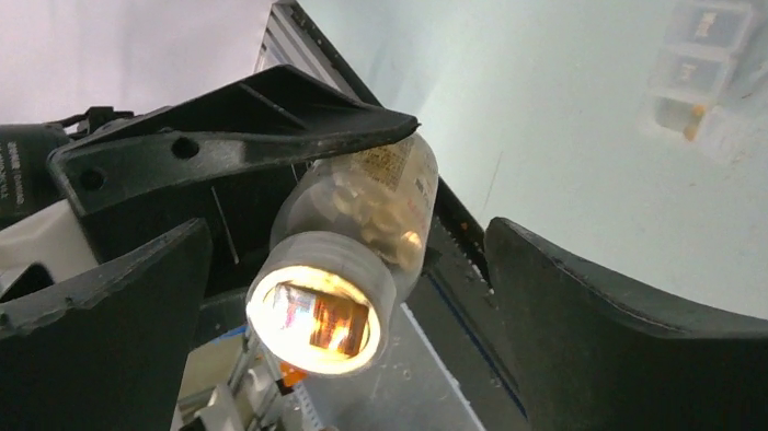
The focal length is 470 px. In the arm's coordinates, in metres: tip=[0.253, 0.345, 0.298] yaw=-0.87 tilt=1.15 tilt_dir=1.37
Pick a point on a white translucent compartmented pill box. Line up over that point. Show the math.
White translucent compartmented pill box: at (701, 54)
Where the gripper would land: (348, 224)
Error right in the picture ~ 0.005 m
Error up in the picture ~ 0.080 m
Picture right, in the arm's axes = (cos(yaw), sin(yaw)) = (cos(-0.87), sin(-0.87)) = (0.645, -0.764)
Picture up, in the arm's axes = (-sin(yaw), cos(yaw)) = (0.764, 0.645)
Move = error right * picture right + error up * picture up = 0.005 * (0.645, -0.764) + 0.080 * (0.764, 0.645) = (0.064, 0.048) m
New position = tip + move = (0.253, 0.345) + (0.064, 0.048) = (0.317, 0.393) m
Length of the move = sqrt(0.064**2 + 0.048**2) = 0.080 m
Lined up before moving (within 0.02 m)? 0.080 >= 0.02, so no
